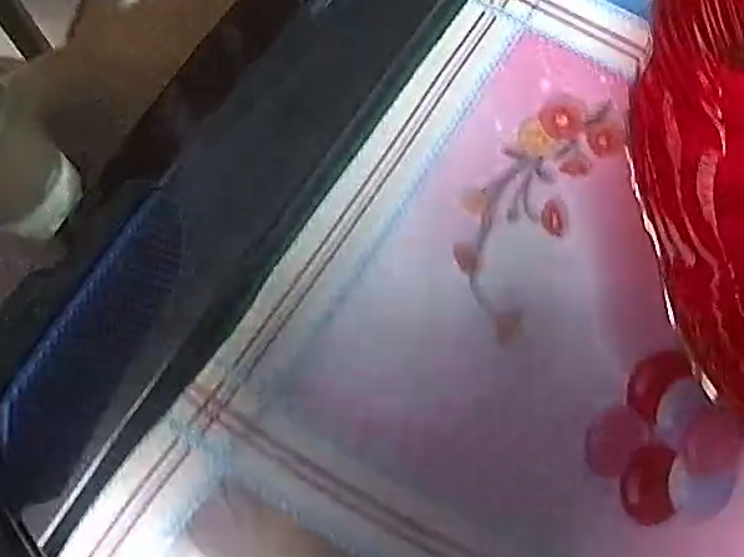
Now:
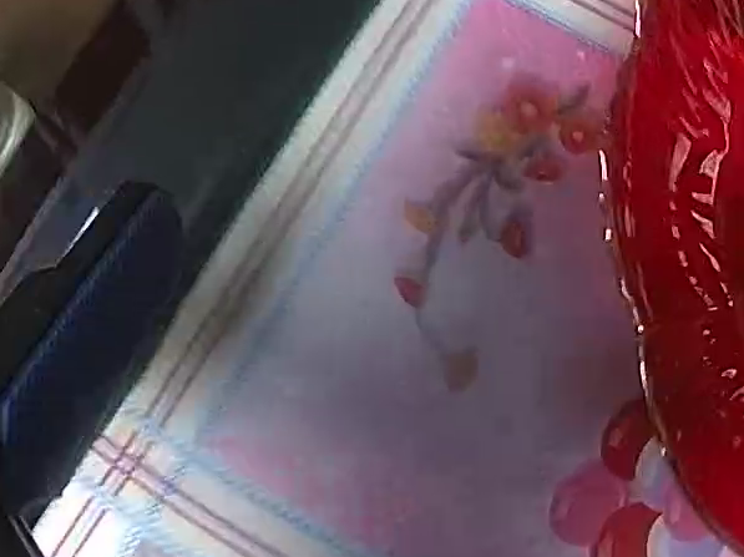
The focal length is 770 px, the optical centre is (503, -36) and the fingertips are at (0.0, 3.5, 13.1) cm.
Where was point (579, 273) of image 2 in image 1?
[609, 248]
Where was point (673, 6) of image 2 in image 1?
[673, 44]
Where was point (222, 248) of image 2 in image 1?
[308, 228]
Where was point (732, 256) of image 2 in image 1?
[731, 239]
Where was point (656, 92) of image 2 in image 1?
[663, 110]
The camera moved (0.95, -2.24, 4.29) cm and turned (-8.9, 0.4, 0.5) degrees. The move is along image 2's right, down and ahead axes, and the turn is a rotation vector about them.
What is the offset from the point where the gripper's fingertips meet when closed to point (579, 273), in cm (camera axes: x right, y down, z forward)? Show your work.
Match in image 1: (609, 248)
Lens distortion: large, but it mostly cancels out here
Without the rotation = (609, 248) rotated by (8.9, -0.4, -0.5) degrees = (601, 117)
Shift in y = 117 − 273 = -156 px
Pixels from centre = 117 − (-36) = 153 px
Depth = (focal length × move down − pixels from centre × move ahead) / shift = (770 × (-2.24) − 153 × 4.29) / (-156) = (-1724.8 − 656.37) / (-156) = -2381.17 / (-156) = 15.3 cm
Right of the camera ≈ 1.6 cm
Down from the camera ≈ 6.5 cm
From the fingertips = (right, down, depth) − fingertips = (1.6, 6.5, 15.3) − (0.0, 3.5, 13.1) = (1.6, 3.0, 2.2) cm
Is that point where the fingertips would close? no
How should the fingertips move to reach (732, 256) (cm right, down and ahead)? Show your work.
Match in image 1: (731, 239)
Lens distortion: large, but it mostly cancels out here
Without the rotation = (731, 239) rotated by (8.9, -0.4, -0.5) degrees = (718, 108)
Shift in y = 108 − 256 = -148 px
Pixels from centre = 108 − (-36) = 144 px
Depth = (focal length × move down − pixels from centre × move ahead) / shift = (770 × (-2.24) − 144 × 4.29) / (-148) = (-1724.8 − 617.76) / (-148) = -2342.56 / (-148) = 15.8 cm
Right of the camera ≈ 5.1 cm
Down from the camera ≈ 6.5 cm
From the fingertips = (right, down, depth) − fingertips = (5.1, 6.5, 15.8) − (0.0, 3.5, 13.1) = (5.1, 3.0, 2.7) cm
Is that point where the fingertips would close? no
